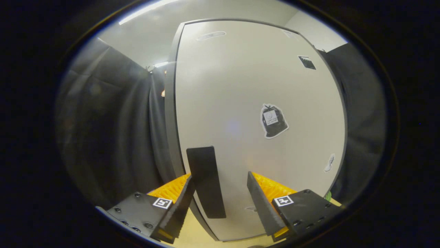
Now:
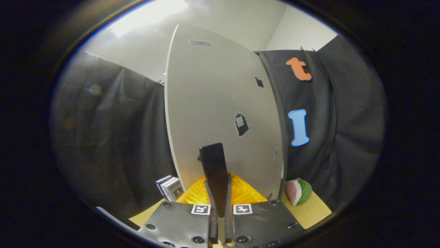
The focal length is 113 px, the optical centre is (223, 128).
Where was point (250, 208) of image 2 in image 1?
on the gripper
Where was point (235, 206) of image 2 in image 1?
on the gripper
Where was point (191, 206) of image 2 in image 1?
on the gripper
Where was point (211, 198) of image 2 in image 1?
on the gripper
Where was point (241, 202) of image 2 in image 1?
on the gripper
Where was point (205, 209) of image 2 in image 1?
on the gripper
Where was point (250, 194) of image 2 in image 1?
on the gripper
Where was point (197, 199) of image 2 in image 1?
on the gripper
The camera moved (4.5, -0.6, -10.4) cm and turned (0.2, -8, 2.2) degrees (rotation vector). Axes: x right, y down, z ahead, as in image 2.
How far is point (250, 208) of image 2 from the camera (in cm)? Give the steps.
Match in image 1: it moves with the camera, so can't triangulate
Estimated depth ≈ 5.6 cm
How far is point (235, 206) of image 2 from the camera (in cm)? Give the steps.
Match in image 1: it moves with the camera, so can't triangulate
Estimated depth ≈ 6.0 cm
